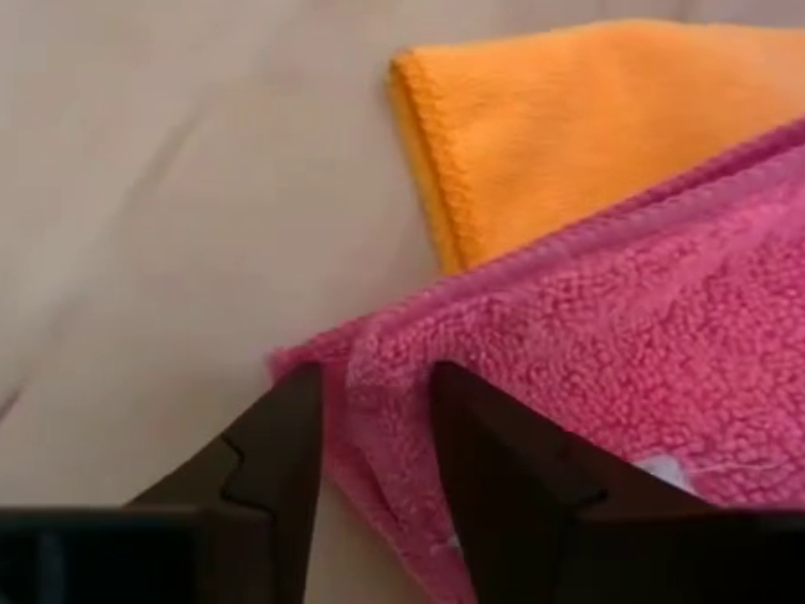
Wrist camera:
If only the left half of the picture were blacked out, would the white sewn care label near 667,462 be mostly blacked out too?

No.

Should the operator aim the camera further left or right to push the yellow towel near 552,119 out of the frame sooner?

Left.

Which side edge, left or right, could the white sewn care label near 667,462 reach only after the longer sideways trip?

Left.

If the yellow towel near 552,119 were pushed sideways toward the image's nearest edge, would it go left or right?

Right.

